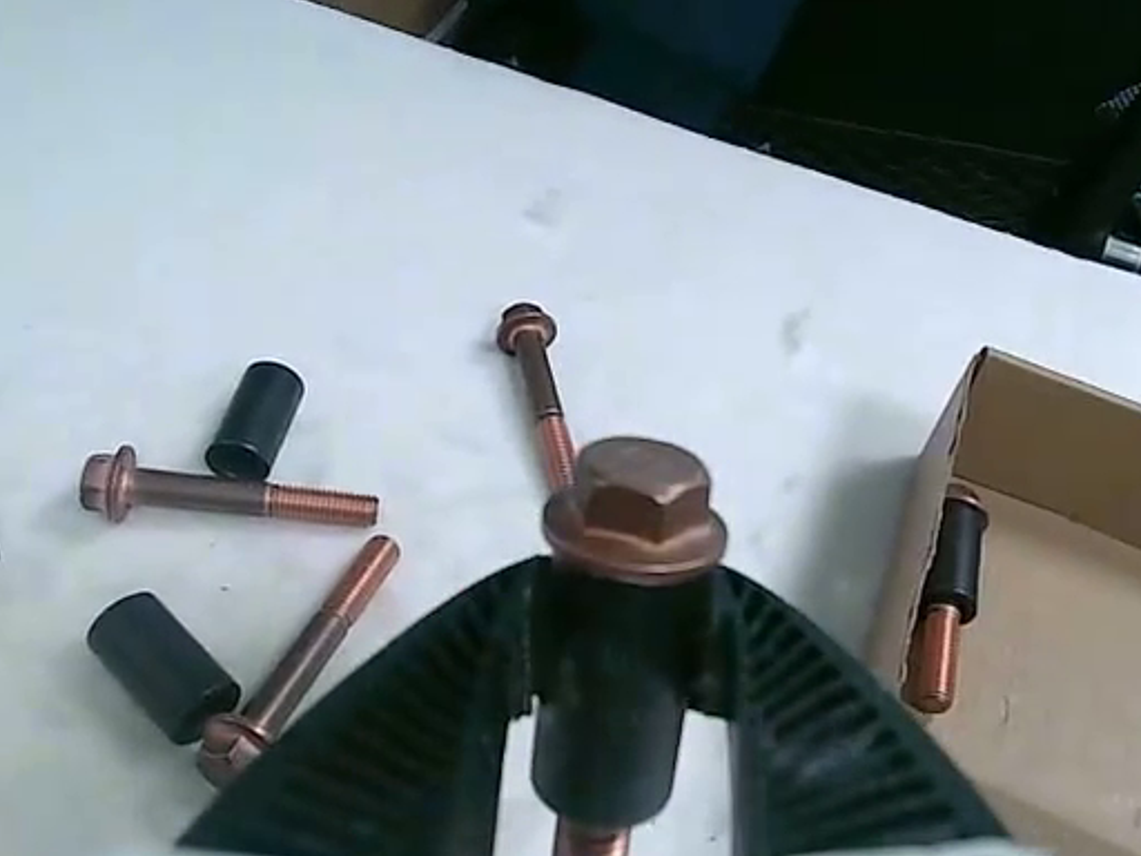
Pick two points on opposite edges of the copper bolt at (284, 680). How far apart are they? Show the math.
Real size ≈ 7.2 cm
Endpoints: (203, 772), (400, 550)
Apparent size = √((400 − 203)² + (772 − 550)²) = 297 px
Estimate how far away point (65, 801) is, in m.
0.217
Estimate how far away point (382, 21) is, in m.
1.415
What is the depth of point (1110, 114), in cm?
64.1
